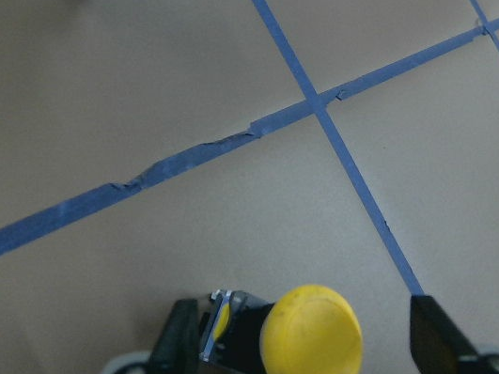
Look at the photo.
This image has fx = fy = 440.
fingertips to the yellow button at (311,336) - 2.3 cm.
